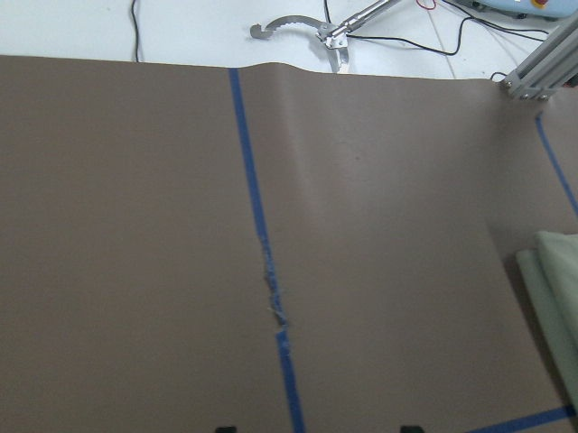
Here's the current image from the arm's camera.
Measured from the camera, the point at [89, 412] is 11.8 in away.
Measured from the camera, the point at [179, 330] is 13.3 in away.
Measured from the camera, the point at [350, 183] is 17.3 in away.
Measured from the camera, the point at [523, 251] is 17.8 in away.
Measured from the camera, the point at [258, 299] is 14.4 in away.
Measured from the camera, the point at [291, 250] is 15.4 in away.
